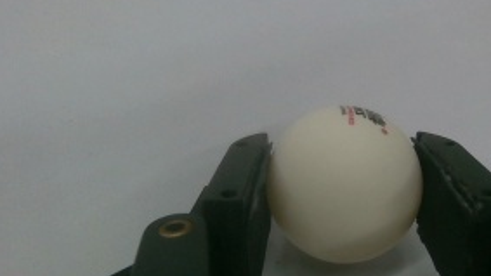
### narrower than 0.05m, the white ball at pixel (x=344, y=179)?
yes

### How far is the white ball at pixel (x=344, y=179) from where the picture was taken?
It's about 7cm away.

